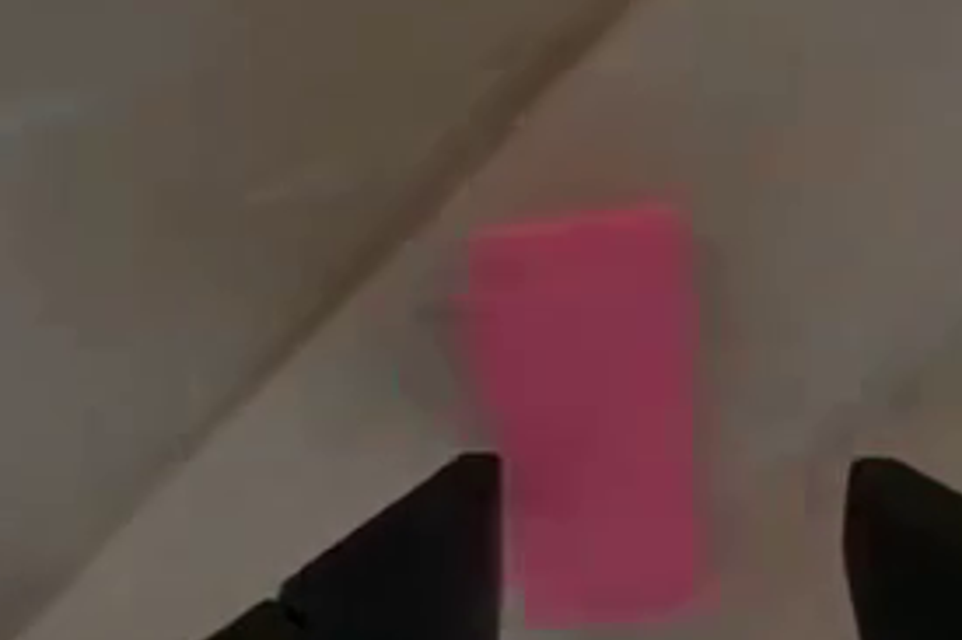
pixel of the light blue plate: light blue plate not visible
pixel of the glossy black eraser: not in this picture
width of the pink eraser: 21 mm
